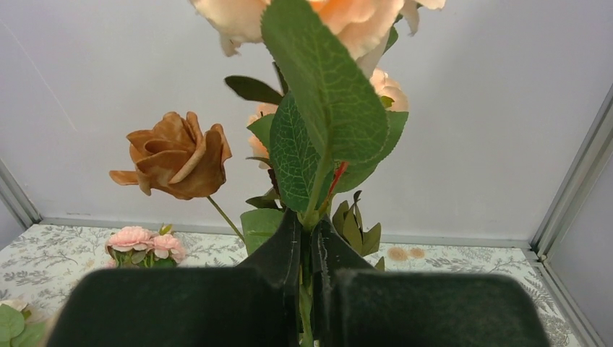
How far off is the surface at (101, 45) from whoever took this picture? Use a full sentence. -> The surface at (101, 45) is at a depth of 52.5 centimeters.
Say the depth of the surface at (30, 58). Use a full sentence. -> The range from the camera to the surface at (30, 58) is 54.8 centimeters.
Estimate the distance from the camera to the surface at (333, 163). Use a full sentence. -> From the lens, the surface at (333, 163) is about 9.7 centimeters away.
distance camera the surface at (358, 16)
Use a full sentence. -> The range from the camera to the surface at (358, 16) is 8.4 centimeters.
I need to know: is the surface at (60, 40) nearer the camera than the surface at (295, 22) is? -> No
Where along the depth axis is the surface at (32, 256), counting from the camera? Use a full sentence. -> The distance from the camera to the surface at (32, 256) is 65.3 centimeters.
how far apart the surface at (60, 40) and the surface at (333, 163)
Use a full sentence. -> As the crow flies, the surface at (60, 40) to the surface at (333, 163) is 64.9 centimeters.
